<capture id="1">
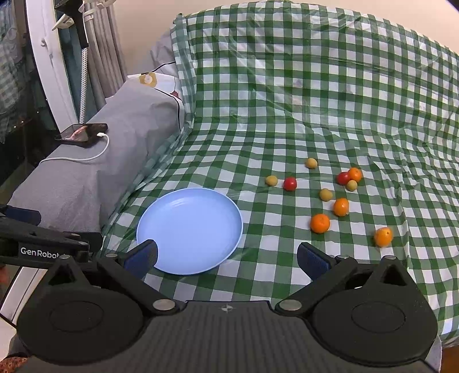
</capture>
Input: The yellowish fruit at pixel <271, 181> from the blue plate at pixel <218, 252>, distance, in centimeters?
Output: 21.1 cm
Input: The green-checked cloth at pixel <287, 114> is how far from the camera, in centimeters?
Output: 63.4 cm
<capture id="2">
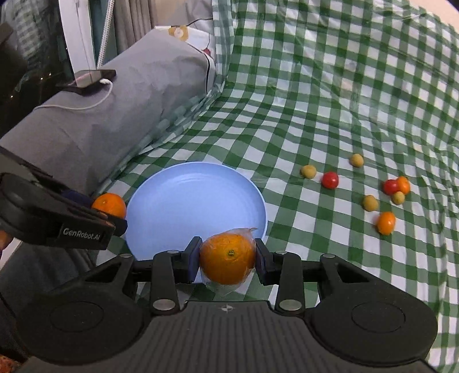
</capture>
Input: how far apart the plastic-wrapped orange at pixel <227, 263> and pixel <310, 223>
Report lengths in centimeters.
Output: 23.3 cm
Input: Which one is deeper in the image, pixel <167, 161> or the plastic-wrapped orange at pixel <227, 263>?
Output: Pixel <167, 161>
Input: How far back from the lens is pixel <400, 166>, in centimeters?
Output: 38.2 cm
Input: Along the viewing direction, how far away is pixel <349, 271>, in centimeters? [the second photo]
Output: 7.4 cm
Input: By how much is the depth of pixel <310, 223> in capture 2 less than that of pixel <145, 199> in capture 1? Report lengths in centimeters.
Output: 15.1 cm
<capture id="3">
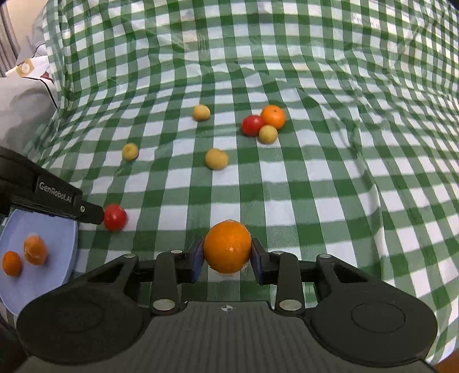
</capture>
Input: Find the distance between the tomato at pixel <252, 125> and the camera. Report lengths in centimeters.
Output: 29.0 cm
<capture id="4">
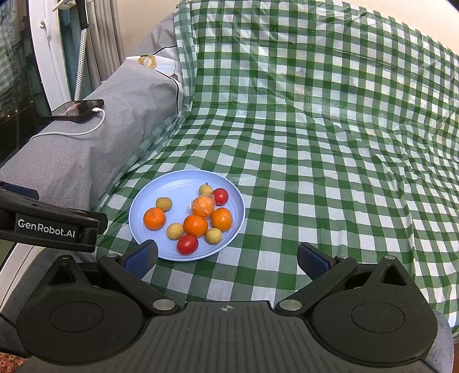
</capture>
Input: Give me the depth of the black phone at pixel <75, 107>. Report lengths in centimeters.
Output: 35.0 cm
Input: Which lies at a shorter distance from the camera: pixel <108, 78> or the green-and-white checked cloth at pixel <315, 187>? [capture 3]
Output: The green-and-white checked cloth at pixel <315, 187>
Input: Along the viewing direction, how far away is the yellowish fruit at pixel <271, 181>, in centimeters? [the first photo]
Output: 47.9 cm
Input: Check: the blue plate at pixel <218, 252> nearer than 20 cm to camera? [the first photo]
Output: No
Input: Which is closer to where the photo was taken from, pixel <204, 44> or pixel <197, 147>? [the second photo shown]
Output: Pixel <197, 147>
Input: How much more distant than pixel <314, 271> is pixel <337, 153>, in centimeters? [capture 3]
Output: 18.4 cm
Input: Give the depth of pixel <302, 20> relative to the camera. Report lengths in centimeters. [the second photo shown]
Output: 42.3 cm
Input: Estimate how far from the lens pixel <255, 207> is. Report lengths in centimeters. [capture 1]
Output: 43.8 cm
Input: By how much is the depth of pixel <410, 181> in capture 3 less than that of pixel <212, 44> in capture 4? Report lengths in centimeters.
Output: 34.8 cm
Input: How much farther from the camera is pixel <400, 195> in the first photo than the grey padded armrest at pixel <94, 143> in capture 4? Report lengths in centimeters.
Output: 6.6 cm
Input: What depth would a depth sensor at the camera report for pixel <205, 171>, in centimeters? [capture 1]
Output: 51.0 cm
